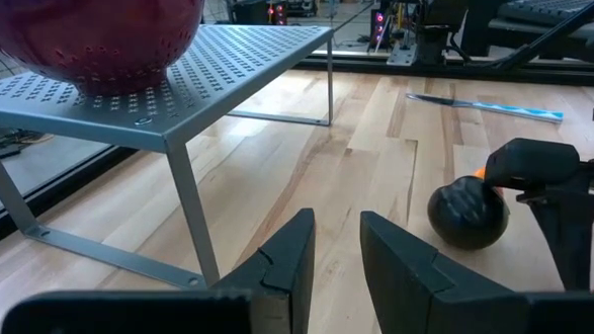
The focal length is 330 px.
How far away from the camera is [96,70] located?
0.203m

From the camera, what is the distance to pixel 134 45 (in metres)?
0.201

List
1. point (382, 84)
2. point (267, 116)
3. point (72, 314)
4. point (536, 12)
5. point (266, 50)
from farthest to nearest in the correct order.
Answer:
1. point (536, 12)
2. point (382, 84)
3. point (267, 116)
4. point (266, 50)
5. point (72, 314)

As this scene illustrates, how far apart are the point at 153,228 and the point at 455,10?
58.9 cm

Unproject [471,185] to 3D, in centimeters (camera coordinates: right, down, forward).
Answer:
(13.8, 1.5, 25.3)

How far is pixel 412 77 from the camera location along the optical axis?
0.650m

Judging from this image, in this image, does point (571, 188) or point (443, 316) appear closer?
point (443, 316)

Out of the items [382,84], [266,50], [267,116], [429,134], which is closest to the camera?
[266,50]

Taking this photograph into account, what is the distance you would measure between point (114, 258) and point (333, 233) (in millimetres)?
189

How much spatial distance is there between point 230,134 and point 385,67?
14.85 inches

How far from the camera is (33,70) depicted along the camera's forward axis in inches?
7.91

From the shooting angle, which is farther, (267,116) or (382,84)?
(382,84)

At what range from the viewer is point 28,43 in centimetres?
18.0

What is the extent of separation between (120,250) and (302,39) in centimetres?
27.4

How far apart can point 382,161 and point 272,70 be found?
181 mm

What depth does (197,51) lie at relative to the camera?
337 mm

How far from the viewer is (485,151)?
1.299ft

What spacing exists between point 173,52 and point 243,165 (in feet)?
0.628

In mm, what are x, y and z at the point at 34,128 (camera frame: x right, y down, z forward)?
(-168, -25, 213)

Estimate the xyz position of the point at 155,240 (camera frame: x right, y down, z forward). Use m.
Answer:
(-0.128, 0.066, 0.300)

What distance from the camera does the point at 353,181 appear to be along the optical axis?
0.357m

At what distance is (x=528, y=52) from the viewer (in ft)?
1.939

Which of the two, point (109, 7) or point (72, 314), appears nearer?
point (72, 314)
